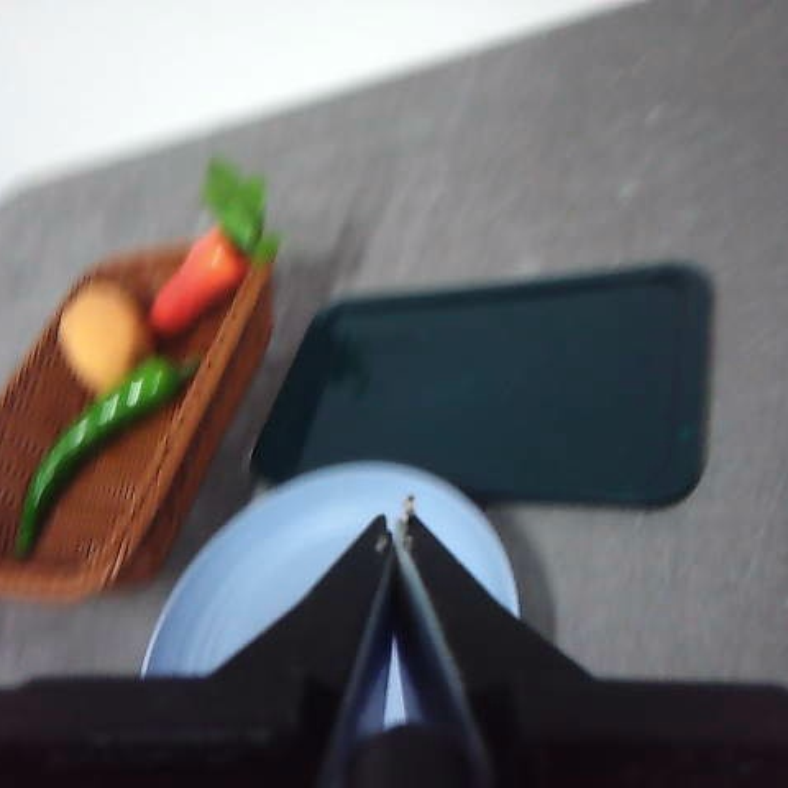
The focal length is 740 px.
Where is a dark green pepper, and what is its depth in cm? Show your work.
Pixel: (150, 386)
Endpoints: (19, 522), (168, 360)
Size in the image = √((168 - 19)² + (522 - 360)²) = 220 px
True size ≈ 14.9 cm
Distance = focal length × true size / size in the image = 740 × 14.9 / 220 = 50.1 cm
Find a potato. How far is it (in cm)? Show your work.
Pixel: (104, 332)
Endpoints: (71, 365), (135, 301)
Size in the image = √((135 - 71)² + (365 - 301)²) = 91 px
True size ≈ 6.5 cm
Distance = focal length × true size / size in the image = 740 × 6.5 / 91 = 52.9 cm
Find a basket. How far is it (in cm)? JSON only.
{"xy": [176, 444], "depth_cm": 44.2}
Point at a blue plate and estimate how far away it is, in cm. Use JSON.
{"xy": [278, 545], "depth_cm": 42.0}
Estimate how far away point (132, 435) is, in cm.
53.6
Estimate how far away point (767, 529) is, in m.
0.328
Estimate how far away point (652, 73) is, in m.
0.570
